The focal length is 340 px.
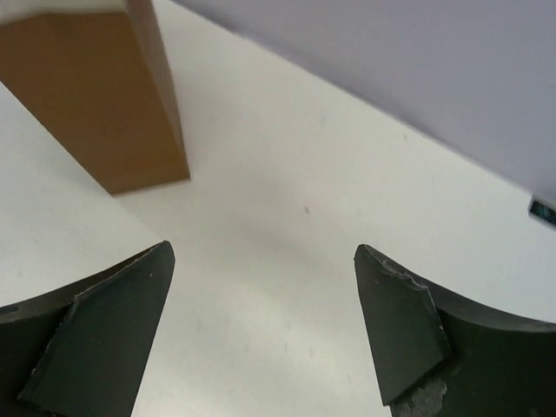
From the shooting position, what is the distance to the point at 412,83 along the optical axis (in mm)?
493

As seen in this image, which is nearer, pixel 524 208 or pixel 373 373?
pixel 373 373

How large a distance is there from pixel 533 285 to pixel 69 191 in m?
0.65

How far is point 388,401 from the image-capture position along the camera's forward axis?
107 mm

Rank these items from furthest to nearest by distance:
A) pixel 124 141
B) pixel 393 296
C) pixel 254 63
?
pixel 254 63, pixel 124 141, pixel 393 296

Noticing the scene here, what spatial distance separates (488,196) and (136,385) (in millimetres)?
538

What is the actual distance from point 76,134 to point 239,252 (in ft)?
0.75

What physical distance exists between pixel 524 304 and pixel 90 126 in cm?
56.3

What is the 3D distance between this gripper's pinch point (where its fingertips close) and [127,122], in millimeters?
270

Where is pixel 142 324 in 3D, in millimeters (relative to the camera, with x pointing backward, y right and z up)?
(-115, -47, -38)

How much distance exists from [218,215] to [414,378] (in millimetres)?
399

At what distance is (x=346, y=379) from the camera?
1.308ft

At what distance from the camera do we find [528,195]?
1.669ft

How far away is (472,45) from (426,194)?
0.20 meters

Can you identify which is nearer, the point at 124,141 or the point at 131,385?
the point at 131,385

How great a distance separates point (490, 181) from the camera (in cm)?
51.3

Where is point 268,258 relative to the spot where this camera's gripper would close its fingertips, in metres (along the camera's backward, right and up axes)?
(-0.298, -0.007, -0.042)

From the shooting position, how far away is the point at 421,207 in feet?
1.61

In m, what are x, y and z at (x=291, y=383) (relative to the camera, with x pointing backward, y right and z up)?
(-0.393, 0.015, -0.197)

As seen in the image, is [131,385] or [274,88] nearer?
[131,385]

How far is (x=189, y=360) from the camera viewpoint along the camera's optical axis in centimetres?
39.7

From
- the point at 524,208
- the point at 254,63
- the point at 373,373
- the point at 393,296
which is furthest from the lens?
the point at 254,63

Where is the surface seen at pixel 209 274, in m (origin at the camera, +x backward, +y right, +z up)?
(-0.436, -0.088, -0.077)

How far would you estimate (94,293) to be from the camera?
0.290ft

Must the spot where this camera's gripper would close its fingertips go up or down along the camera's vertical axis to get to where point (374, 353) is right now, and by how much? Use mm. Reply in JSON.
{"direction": "down", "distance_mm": 34}

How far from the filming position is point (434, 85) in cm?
47.5

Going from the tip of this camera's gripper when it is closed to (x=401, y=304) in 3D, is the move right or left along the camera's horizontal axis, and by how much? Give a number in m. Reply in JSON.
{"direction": "right", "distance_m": 0.041}
